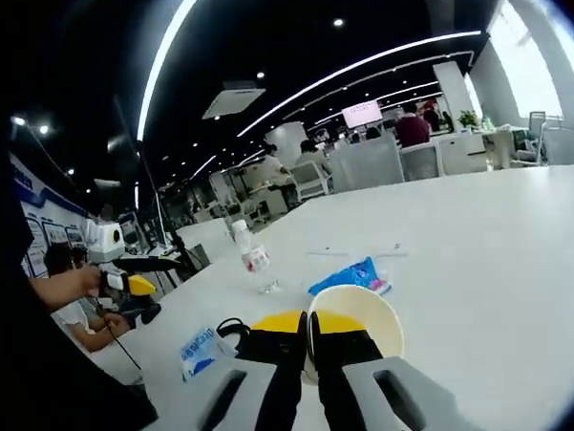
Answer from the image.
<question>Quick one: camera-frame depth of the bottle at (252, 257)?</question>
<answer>17.7 in.</answer>
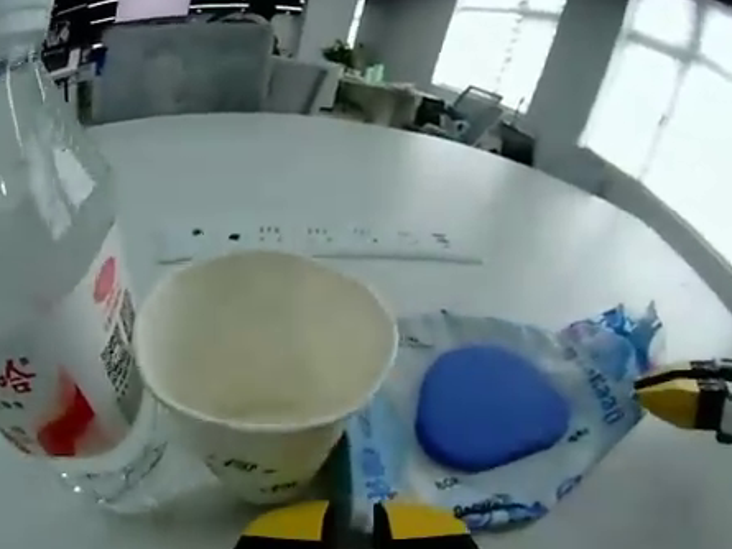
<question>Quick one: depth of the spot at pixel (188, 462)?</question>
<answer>5.2 in.</answer>
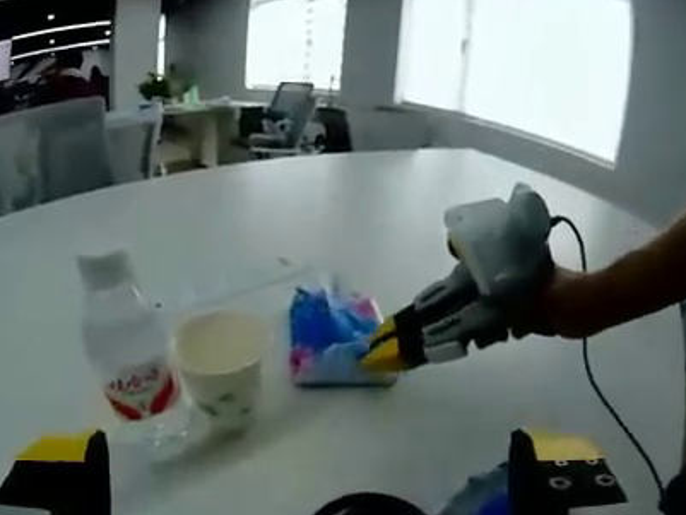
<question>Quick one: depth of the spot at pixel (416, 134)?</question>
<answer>106.6 in.</answer>
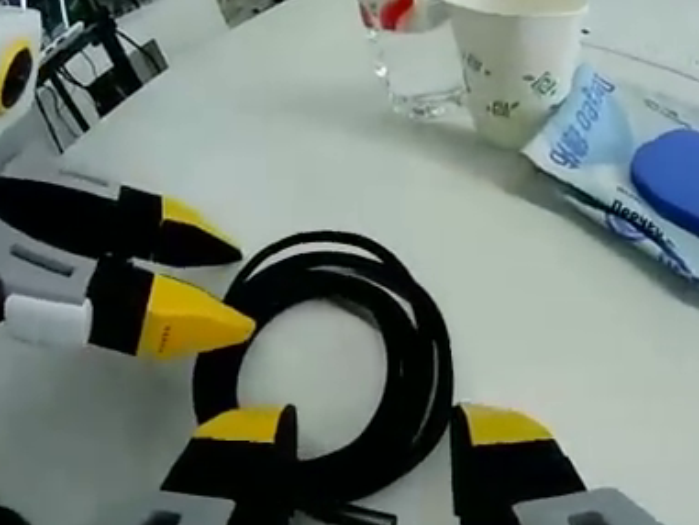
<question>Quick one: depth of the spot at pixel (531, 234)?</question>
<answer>6.7 in.</answer>
